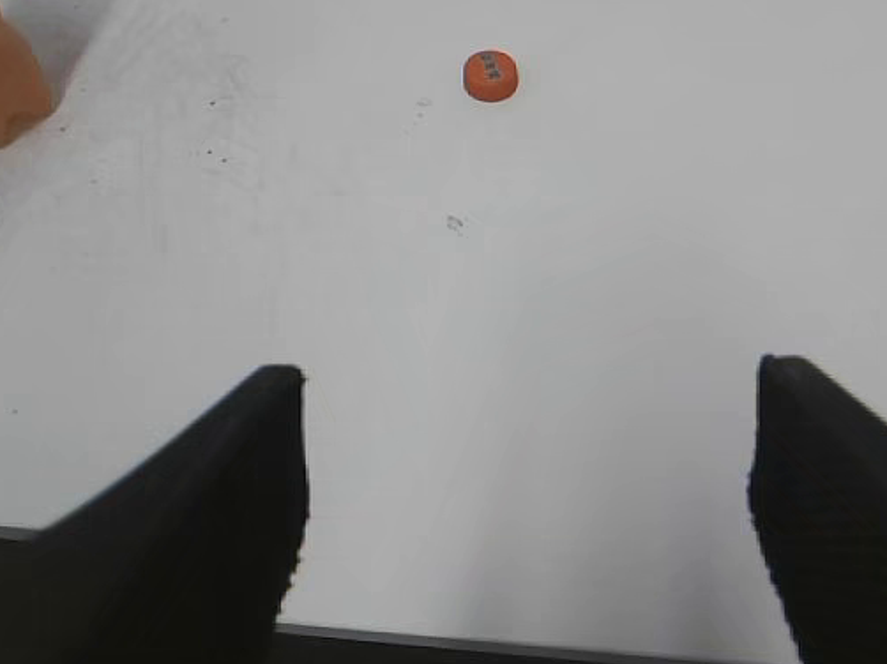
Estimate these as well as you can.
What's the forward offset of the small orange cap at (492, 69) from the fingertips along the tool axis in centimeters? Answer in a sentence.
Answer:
Ignoring sideways offset, the small orange cap at (492, 69) is ahead of the fingertips along the gripper's pointing direction by 35.9 cm.
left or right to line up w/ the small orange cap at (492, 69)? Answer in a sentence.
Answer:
The small orange cap at (492, 69) lies to the gripper's left.
